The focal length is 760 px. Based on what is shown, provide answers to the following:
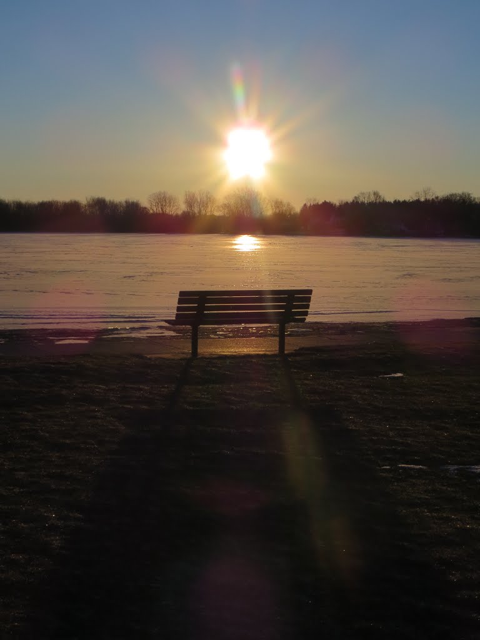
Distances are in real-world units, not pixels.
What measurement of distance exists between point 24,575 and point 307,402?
12.7 ft

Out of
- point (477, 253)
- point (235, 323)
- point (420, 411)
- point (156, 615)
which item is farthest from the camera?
point (477, 253)

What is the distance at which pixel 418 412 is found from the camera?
21.3 ft

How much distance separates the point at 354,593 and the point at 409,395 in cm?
410

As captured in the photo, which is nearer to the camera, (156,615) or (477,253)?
(156,615)

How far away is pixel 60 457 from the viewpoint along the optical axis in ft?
16.5

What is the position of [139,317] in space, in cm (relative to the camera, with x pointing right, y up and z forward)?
(-222, 6, 1681)

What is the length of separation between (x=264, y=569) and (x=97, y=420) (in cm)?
287

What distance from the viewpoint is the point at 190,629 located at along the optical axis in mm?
2947

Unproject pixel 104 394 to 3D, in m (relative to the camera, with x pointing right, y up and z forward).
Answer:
(-1.25, -0.68, 6.98)

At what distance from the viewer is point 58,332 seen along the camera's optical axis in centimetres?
1323

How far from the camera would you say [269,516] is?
4.10 m

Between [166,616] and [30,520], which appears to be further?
[30,520]

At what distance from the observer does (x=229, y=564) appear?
11.5 ft

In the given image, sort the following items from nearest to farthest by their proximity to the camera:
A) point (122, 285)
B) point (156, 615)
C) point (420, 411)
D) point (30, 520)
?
point (156, 615) → point (30, 520) → point (420, 411) → point (122, 285)

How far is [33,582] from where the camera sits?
128 inches

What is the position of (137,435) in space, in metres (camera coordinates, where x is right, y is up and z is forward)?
(-0.76, -0.85, 5.59)

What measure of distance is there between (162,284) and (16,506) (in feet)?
74.4

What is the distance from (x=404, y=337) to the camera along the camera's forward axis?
38.8ft

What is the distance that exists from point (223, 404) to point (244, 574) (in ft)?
10.9

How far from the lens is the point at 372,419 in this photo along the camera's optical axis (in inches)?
245

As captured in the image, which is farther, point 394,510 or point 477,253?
point 477,253

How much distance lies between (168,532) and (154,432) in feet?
6.19
